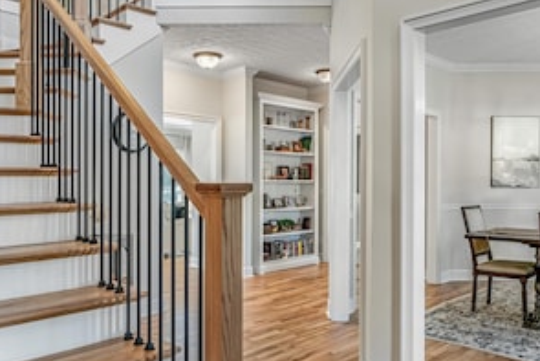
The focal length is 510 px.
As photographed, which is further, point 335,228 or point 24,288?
point 335,228

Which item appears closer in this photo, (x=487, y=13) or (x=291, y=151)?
(x=487, y=13)

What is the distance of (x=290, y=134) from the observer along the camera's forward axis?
7.21 metres

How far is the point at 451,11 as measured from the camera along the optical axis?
2.55 meters

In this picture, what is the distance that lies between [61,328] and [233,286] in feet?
2.63

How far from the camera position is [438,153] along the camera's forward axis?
245 inches

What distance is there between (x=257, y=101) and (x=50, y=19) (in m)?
3.71

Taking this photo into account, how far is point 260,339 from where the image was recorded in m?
3.88

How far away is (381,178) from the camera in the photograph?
2.89 metres

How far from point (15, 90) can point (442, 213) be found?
4.93 meters

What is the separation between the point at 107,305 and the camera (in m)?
2.05

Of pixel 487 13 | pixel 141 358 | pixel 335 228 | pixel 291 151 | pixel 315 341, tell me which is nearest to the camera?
pixel 141 358

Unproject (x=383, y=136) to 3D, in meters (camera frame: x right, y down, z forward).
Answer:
(0.63, -0.25, 2.87)

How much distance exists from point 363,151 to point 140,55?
230 centimetres

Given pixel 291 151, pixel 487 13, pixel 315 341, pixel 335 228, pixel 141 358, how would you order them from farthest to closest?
1. pixel 291 151
2. pixel 335 228
3. pixel 315 341
4. pixel 487 13
5. pixel 141 358

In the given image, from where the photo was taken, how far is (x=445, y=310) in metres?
4.78

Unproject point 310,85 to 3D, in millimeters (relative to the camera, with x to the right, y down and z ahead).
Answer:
(562, -1346, 7233)

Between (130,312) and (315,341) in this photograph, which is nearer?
(130,312)

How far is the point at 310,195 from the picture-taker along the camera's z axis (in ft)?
23.9

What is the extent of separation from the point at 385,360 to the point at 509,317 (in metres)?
2.23

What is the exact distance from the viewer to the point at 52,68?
3.16 meters

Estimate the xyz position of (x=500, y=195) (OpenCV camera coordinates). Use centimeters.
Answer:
(289, 19, 647)

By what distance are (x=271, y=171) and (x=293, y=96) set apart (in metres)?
1.12
